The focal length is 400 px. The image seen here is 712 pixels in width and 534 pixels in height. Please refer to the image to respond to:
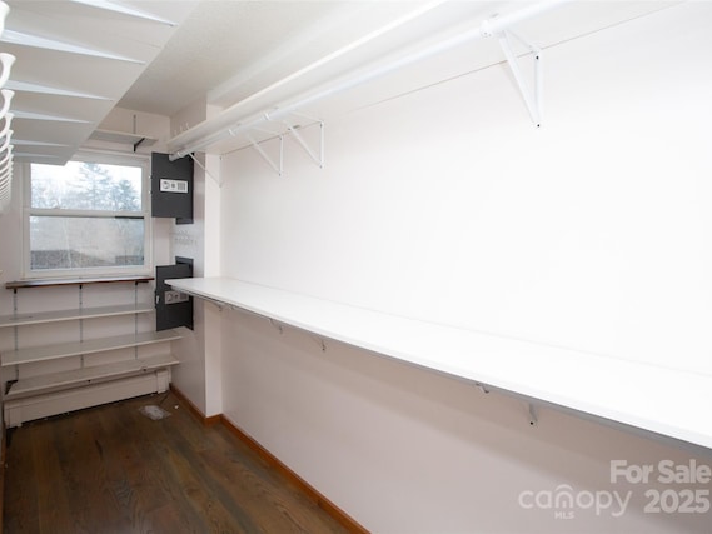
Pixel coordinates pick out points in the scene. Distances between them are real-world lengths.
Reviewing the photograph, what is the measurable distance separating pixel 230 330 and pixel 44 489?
149 cm

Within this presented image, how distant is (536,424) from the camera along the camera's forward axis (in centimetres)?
137

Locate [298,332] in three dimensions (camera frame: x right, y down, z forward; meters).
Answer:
(-0.35, 0.40, 2.39)

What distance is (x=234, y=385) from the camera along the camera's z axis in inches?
123

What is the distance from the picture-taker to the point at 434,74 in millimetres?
1511

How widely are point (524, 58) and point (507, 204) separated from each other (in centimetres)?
48

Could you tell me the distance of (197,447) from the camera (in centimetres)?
292

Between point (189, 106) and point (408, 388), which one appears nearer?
point (408, 388)

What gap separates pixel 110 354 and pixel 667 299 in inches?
160

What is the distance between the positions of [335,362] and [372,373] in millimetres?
280

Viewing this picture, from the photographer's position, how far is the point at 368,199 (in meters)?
1.92

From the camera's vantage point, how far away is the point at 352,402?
208cm

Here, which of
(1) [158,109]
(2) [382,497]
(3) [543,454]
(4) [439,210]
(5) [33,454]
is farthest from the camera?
(1) [158,109]

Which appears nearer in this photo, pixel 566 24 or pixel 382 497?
pixel 566 24

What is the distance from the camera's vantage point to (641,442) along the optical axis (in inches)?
45.9

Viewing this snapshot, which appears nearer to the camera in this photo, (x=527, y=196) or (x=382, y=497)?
(x=527, y=196)

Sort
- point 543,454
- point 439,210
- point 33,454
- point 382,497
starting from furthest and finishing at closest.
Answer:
1. point 33,454
2. point 382,497
3. point 439,210
4. point 543,454

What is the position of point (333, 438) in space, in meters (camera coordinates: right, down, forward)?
(-0.13, 0.96, 2.22)

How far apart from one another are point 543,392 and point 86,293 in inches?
150

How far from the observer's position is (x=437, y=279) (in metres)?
1.64

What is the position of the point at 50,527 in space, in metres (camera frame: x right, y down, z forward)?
(-1.69, 1.44, 2.12)

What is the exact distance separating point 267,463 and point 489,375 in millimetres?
2259

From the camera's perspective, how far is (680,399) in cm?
90
